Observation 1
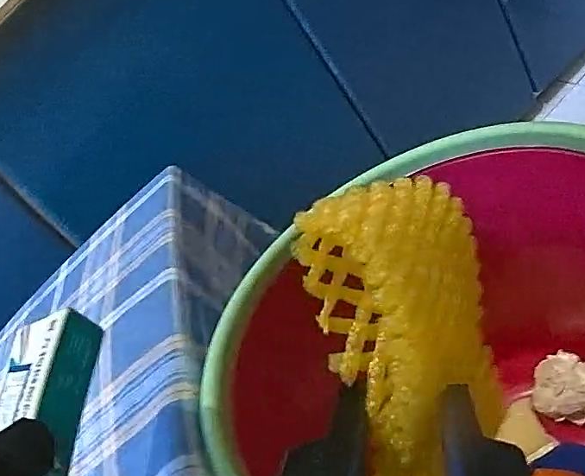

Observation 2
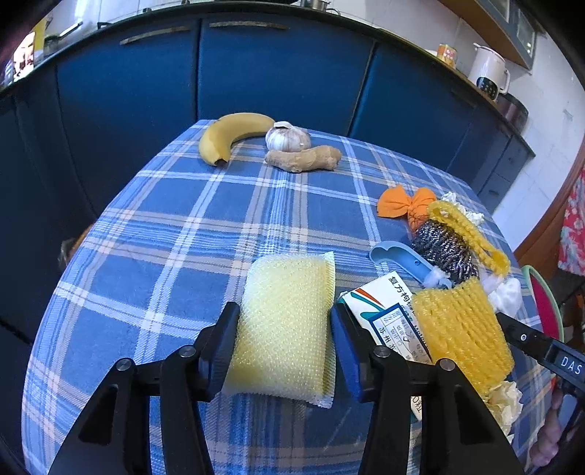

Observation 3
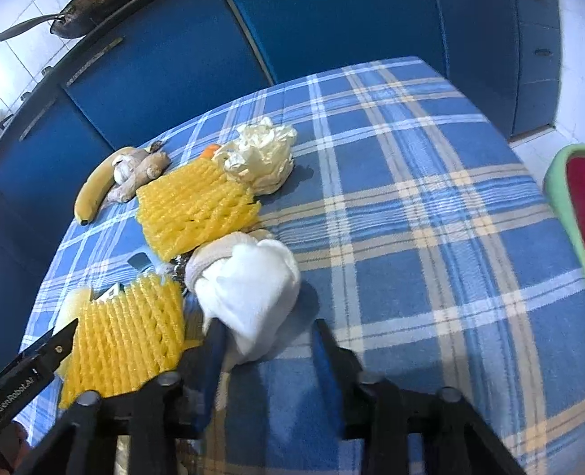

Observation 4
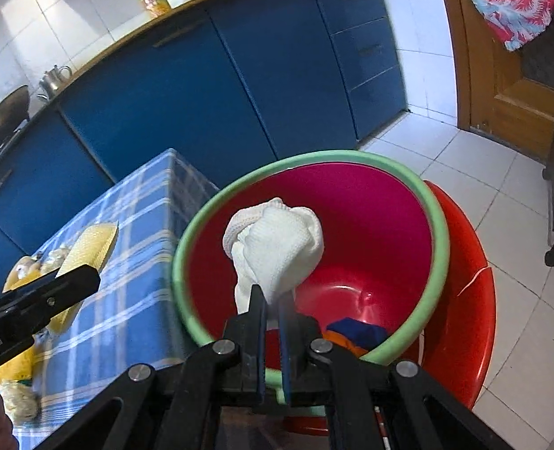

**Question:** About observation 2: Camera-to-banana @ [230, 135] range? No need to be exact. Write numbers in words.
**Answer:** Twenty-four centimetres

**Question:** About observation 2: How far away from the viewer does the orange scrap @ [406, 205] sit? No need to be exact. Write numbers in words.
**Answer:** Twenty centimetres

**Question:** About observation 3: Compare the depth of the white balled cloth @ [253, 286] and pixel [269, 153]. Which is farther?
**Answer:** Pixel [269, 153]

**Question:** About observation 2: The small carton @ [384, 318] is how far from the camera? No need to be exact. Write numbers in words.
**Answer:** Twelve centimetres

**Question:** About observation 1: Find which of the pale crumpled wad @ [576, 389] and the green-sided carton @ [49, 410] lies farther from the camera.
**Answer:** The pale crumpled wad

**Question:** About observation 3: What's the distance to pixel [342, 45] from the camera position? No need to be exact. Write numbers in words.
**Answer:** Forty-eight centimetres

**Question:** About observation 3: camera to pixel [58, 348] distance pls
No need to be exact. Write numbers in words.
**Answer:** Thirteen centimetres

